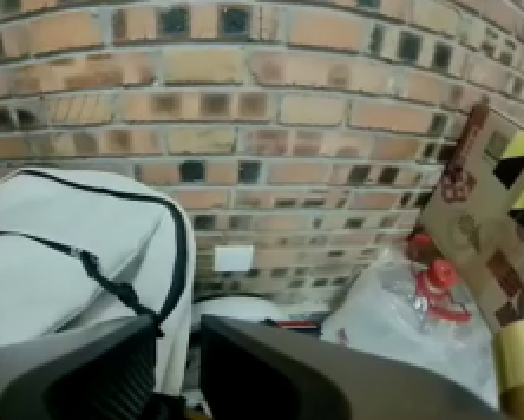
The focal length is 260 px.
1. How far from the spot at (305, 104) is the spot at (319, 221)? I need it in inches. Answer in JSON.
{"result_in": 10.4}
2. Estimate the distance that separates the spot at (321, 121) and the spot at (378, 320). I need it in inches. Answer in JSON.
{"result_in": 18.1}
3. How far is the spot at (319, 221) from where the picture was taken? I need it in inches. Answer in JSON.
{"result_in": 22.6}
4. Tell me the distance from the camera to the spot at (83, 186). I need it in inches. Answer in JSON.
{"result_in": 9.5}
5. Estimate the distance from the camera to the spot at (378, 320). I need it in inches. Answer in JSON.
{"result_in": 23.0}
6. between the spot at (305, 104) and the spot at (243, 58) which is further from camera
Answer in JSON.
{"result": "spot at (305, 104)"}
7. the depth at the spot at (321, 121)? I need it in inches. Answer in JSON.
{"result_in": 16.5}
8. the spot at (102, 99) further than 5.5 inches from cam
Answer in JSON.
{"result": true}
